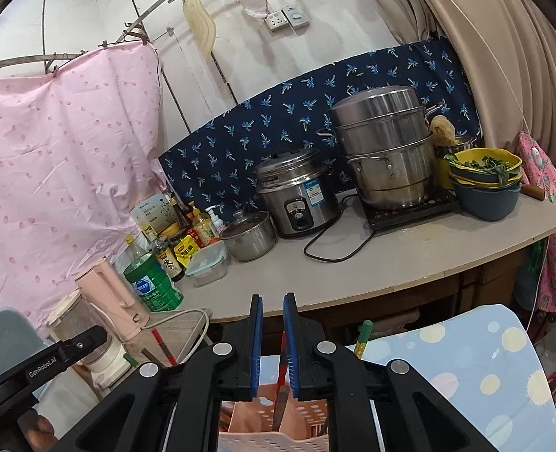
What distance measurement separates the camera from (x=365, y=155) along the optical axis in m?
0.559

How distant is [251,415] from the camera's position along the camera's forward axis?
0.237m

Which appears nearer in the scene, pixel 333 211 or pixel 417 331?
pixel 417 331

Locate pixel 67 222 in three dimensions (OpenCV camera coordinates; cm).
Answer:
(-68.9, -2.8, 55.4)

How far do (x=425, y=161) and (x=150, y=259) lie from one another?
0.832 m

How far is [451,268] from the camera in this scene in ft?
1.277

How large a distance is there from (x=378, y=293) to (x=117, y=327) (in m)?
0.690

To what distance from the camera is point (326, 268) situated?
584 millimetres

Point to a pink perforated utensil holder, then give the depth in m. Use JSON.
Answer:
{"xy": [270, 443], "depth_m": 0.176}

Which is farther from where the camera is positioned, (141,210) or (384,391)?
(141,210)

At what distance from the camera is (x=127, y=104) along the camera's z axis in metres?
0.833

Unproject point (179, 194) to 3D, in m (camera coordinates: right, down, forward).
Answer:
(-0.501, -0.167, 1.145)

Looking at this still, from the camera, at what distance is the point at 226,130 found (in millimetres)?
951

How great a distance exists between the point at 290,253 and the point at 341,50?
89.1cm

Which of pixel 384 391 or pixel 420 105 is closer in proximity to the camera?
pixel 384 391

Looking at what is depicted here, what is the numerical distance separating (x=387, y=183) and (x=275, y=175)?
1.103 feet

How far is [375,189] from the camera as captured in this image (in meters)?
0.608

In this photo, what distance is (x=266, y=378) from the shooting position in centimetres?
38.1

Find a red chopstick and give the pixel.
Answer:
(282, 370)
